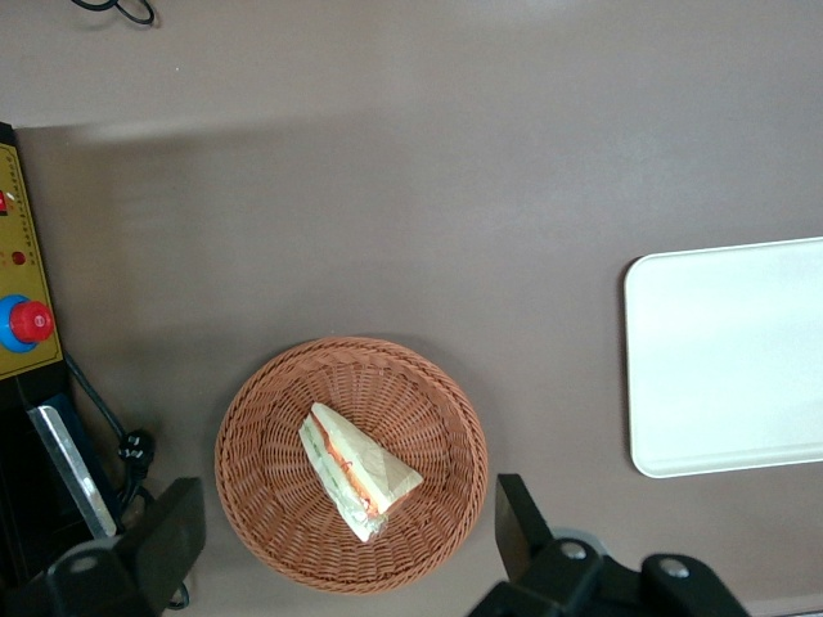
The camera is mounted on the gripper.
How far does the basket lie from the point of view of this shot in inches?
~22.0 inches
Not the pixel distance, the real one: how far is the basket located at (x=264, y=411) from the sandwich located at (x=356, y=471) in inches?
~5.5 inches
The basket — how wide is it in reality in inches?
~11.4 inches
